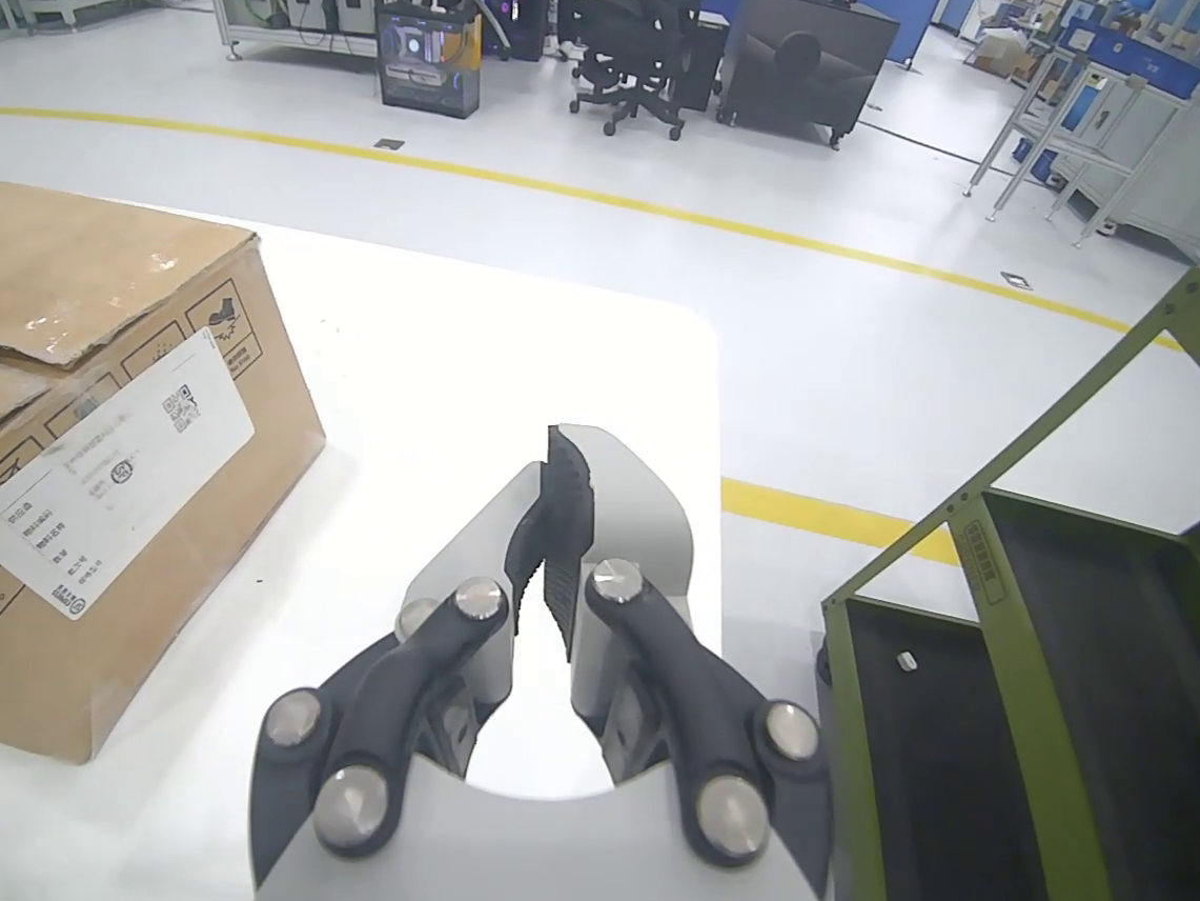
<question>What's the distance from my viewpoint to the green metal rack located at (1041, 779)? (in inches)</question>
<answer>18.0 in.</answer>
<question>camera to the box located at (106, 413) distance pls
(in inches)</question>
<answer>8.2 in.</answer>
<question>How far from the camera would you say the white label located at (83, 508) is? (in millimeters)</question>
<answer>209 mm.</answer>
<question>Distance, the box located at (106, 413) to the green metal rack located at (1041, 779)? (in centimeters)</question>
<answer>80.0 cm.</answer>
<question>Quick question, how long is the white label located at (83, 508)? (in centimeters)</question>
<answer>13.1 cm.</answer>
